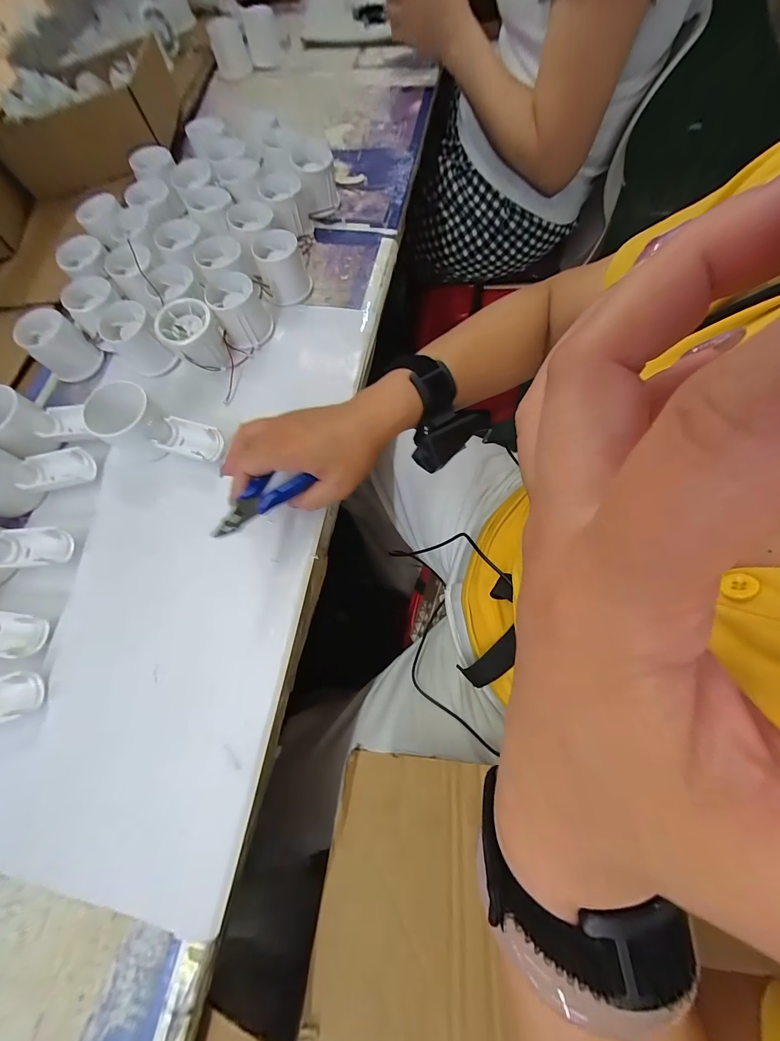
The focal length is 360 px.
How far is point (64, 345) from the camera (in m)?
0.36
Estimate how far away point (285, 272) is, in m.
0.38
